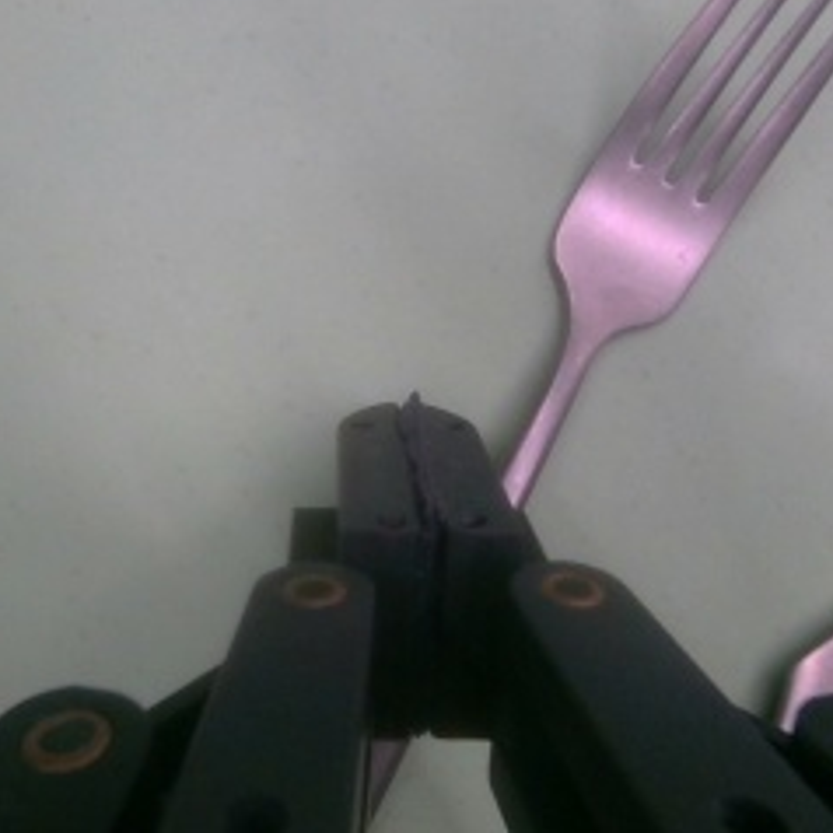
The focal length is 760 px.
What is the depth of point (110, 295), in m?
0.116
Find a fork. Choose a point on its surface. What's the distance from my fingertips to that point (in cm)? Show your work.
Where the fingertips would meet: at (391, 457), depth ≈ 11.2 cm
Fork: at (670, 180), depth ≈ 12.5 cm
Forward = object depth - fingertip depth = 12.5 - 11.2 = 1.3 cm
Right of the fingertips ≈ 4.7 cm
Down from the fingertips ≈ -4.5 cm
Distance = √(forward² + right² + down²) = √(1.3² + 4.7² + (-4.5)²) = 6.6 cm
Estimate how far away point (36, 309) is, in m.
0.114
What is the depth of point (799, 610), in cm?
11.9
